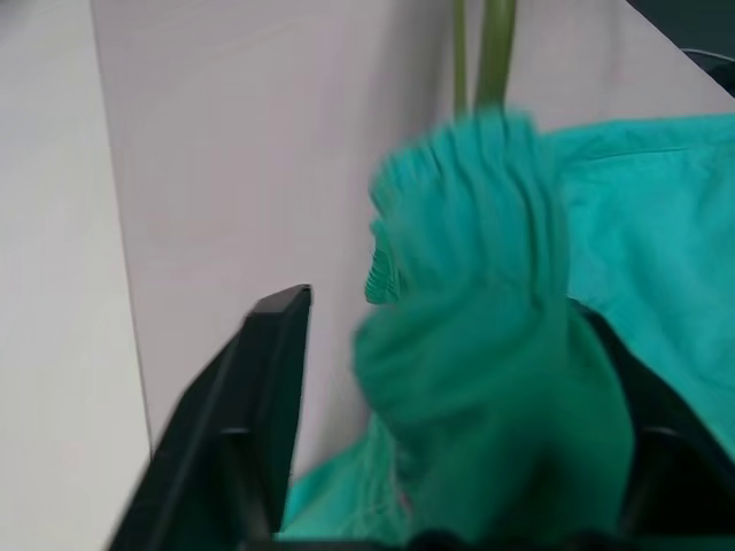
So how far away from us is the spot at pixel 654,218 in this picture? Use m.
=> Looks like 0.221 metres.
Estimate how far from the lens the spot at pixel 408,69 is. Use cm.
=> Somewhere near 31.6 centimetres.
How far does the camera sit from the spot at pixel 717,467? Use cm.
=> The camera is 6.2 centimetres from the spot at pixel 717,467.
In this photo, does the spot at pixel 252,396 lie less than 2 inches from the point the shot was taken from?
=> no
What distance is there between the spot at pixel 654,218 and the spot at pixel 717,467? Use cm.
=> That's roughly 19.1 centimetres.
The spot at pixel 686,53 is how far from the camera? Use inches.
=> That's 10.6 inches.
